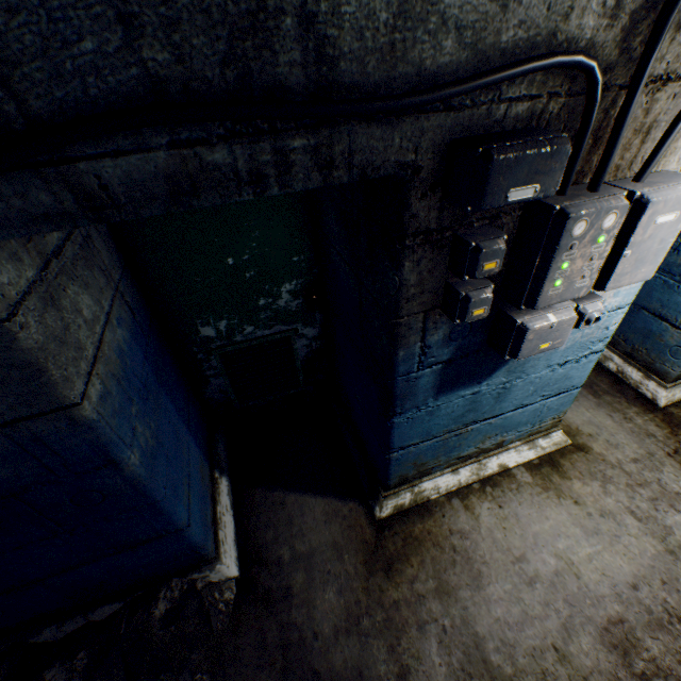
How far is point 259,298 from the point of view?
2256 millimetres

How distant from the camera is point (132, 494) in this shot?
56.7 inches

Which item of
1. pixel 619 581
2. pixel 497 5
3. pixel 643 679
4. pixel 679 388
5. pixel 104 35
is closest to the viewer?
pixel 104 35

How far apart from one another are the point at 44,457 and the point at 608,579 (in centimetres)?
284

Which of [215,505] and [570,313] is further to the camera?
[215,505]

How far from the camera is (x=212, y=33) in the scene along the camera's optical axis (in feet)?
2.11

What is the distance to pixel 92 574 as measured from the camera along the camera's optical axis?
5.59ft

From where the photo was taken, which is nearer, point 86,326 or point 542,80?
point 542,80

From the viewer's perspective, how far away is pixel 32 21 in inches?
22.1

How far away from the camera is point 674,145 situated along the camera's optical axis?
125cm

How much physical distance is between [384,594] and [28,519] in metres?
1.78

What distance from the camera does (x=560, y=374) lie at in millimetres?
2045

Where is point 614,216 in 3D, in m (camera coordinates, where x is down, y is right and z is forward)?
(-0.41, 0.91, 1.13)

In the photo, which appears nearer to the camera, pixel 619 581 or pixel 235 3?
pixel 235 3

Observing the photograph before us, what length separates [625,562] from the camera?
2012mm

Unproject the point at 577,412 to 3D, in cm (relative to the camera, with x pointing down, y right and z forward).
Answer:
(59, 196, 282)

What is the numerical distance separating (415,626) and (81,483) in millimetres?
1808

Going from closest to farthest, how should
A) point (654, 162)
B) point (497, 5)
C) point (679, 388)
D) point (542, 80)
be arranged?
point (497, 5), point (542, 80), point (654, 162), point (679, 388)

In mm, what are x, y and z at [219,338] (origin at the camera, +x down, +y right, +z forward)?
(-11, -832, 2346)

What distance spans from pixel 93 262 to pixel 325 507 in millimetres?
1985

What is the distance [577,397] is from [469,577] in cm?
182

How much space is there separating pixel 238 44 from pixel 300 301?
174 cm

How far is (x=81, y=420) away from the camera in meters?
1.13
